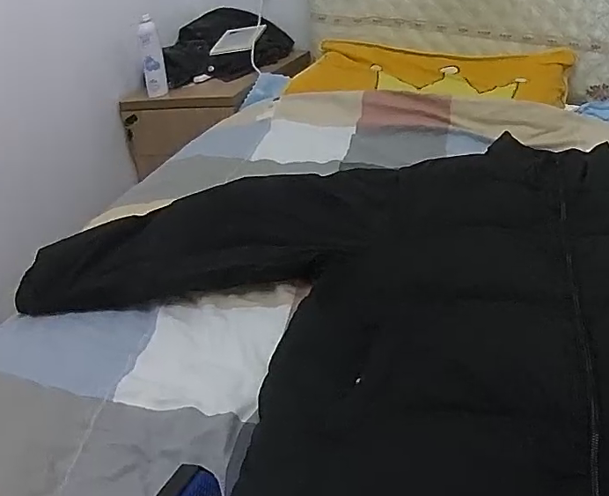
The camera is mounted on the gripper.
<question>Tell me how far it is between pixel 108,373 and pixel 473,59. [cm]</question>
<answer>102.5 cm</answer>
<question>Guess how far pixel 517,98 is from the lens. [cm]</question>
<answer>99.9 cm</answer>
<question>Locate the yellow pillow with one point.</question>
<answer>438,75</answer>
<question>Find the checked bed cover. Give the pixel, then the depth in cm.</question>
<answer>16,471, 47.4 cm</answer>
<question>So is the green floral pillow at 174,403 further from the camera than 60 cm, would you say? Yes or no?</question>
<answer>no green floral pillow in view</answer>
